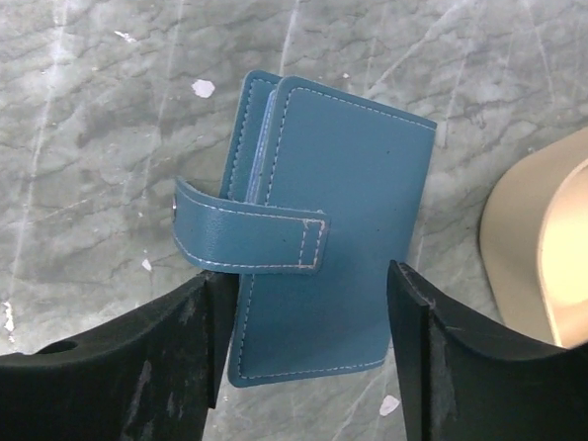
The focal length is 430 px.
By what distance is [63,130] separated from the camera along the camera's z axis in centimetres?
15.2

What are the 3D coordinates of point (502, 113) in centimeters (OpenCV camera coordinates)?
(9.5, -4.9, 18.8)

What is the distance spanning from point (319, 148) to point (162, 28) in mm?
71

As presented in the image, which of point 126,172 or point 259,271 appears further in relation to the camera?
point 126,172

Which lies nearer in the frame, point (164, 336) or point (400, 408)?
point (164, 336)

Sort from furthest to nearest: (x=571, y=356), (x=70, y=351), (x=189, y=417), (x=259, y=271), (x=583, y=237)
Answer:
(x=583, y=237)
(x=259, y=271)
(x=189, y=417)
(x=70, y=351)
(x=571, y=356)

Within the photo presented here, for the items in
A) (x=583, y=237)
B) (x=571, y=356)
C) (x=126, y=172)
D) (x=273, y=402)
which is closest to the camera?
(x=571, y=356)

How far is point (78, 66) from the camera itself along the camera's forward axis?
0.493 feet

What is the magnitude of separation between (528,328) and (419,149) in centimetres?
9.2

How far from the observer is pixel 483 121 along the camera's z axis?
18.6 cm

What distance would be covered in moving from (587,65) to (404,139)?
0.12 meters

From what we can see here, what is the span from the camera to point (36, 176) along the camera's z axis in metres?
0.15

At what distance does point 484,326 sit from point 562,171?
100 millimetres

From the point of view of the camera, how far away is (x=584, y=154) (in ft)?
0.50

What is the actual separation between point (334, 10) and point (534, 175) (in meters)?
0.10

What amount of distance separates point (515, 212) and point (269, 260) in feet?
0.33

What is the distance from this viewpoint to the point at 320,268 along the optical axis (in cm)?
15.1

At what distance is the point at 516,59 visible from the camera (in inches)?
7.28

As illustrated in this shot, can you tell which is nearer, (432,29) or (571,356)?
(571,356)

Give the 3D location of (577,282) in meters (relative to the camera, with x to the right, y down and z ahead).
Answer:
(0.148, 0.032, 0.211)

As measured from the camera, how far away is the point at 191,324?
10.2cm

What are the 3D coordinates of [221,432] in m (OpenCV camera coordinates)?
(-0.030, 0.089, 0.181)

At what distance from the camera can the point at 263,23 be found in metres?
0.16
